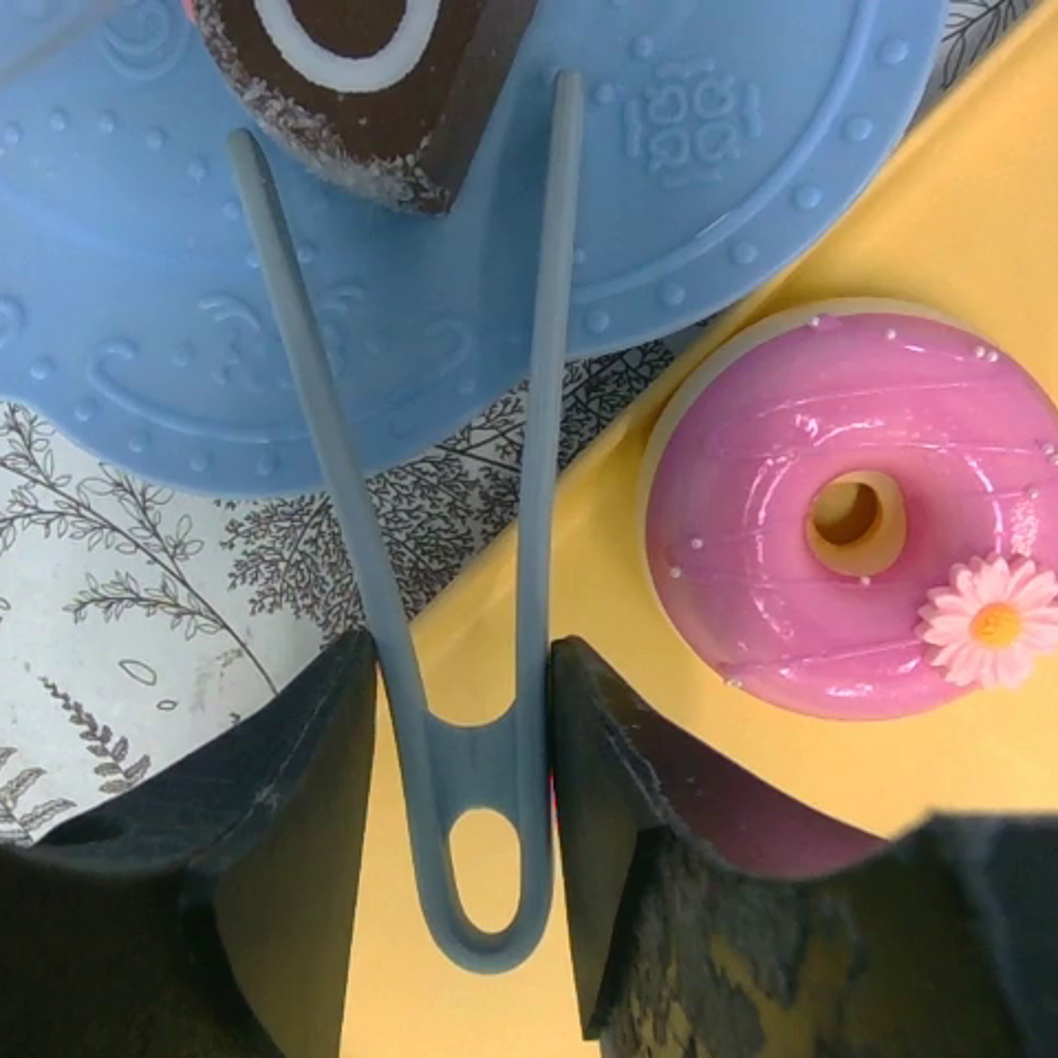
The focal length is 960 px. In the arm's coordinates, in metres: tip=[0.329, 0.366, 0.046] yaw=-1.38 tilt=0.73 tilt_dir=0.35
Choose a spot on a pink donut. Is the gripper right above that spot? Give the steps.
Pink donut: pixel (862, 406)
Going straight down, the gripper lands at: (488, 607)
Error right in the picture ≈ 0.059 m
Error up in the picture ≈ 0.038 m
Picture right, in the arm's axes = (cos(yaw), sin(yaw)) = (cos(-1.38), sin(-1.38)) = (0.190, -0.982)
Picture up, in the arm's axes = (-sin(yaw), cos(yaw)) = (0.982, 0.190)
Move = error right * picture right + error up * picture up = 0.059 * (0.190, -0.982) + 0.038 * (0.982, 0.190) = (0.049, -0.051) m
Target = tip + move = (0.329, 0.366) + (0.049, -0.051) = (0.378, 0.315) m
Length of the move = sqrt(0.049^2 + (-0.051)^2) = 0.071 m
Lined up (within 0.02 m)? 0.071 >= 0.02, so no
